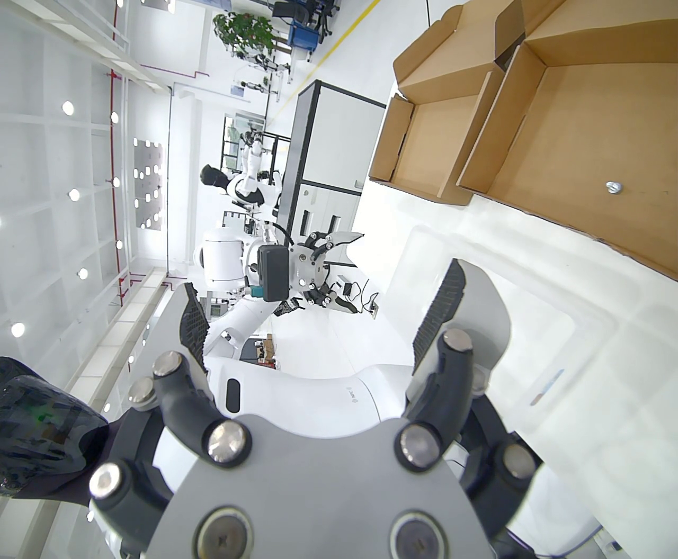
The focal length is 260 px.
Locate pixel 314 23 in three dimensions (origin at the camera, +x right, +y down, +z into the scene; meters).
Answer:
(-0.174, -4.015, 3.855)

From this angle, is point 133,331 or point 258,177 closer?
point 258,177

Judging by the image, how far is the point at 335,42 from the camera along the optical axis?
3501 mm

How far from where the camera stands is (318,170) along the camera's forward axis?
3.293 feet

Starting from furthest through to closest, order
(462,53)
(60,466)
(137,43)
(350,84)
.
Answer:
(137,43)
(350,84)
(462,53)
(60,466)

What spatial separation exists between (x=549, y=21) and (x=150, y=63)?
645.2 cm

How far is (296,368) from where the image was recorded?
3989 millimetres

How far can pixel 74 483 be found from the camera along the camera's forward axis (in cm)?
34.7

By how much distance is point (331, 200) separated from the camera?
106.2cm

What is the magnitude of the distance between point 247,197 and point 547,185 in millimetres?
1860

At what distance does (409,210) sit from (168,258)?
20.700 ft

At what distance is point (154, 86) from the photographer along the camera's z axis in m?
4.423

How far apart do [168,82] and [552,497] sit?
21.869ft

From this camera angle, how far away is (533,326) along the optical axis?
1.126ft

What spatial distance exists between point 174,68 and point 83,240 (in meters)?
3.525

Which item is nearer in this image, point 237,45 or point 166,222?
point 237,45

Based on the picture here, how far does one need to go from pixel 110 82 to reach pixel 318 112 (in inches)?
225.68

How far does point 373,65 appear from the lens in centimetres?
236.4

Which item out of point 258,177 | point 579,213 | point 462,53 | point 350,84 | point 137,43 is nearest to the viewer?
point 579,213

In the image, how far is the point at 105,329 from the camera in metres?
4.892

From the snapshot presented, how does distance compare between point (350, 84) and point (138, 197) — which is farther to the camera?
point (138, 197)

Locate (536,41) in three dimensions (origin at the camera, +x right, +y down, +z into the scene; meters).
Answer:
(0.287, -0.313, 0.301)

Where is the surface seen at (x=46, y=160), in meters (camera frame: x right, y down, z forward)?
(-3.828, -1.548, 3.237)
